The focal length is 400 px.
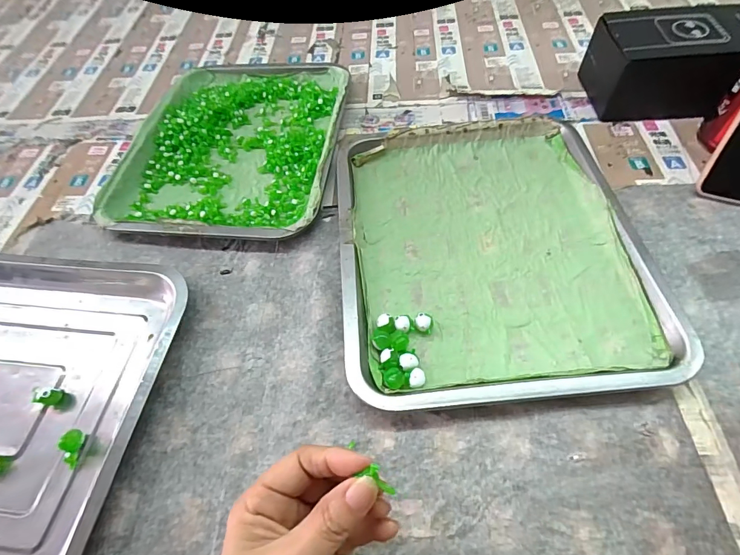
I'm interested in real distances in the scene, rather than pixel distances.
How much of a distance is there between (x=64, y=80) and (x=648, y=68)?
2.564 ft

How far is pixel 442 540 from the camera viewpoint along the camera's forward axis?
0.832 feet

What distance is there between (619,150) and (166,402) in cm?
51.2

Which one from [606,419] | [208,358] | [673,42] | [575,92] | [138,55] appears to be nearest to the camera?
[606,419]

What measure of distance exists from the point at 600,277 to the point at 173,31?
0.733 metres

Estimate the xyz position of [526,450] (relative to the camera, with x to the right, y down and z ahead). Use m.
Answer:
(0.109, 0.121, 0.280)

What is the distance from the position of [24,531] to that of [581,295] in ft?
1.473

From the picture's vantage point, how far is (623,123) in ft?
1.518

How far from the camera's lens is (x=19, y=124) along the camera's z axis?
0.549m

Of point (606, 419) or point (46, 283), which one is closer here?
point (606, 419)

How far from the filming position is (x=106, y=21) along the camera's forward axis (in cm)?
69.6

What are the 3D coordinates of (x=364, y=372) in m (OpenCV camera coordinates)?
(-0.004, 0.072, 0.303)

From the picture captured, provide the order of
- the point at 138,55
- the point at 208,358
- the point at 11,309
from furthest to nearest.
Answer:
the point at 138,55 → the point at 11,309 → the point at 208,358

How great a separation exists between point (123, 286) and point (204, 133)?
21.9 centimetres

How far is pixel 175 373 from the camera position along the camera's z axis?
1.094 feet

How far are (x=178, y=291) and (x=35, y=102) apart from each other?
47.6 cm

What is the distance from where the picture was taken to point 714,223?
1.239ft

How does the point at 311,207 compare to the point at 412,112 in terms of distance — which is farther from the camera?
the point at 412,112

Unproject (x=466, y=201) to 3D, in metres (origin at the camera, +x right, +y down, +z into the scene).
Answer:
(0.100, -0.078, 0.413)

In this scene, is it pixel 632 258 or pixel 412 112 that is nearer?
pixel 632 258

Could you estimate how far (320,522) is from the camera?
0.605 feet

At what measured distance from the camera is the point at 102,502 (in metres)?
0.264

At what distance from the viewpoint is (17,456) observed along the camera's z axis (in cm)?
30.2
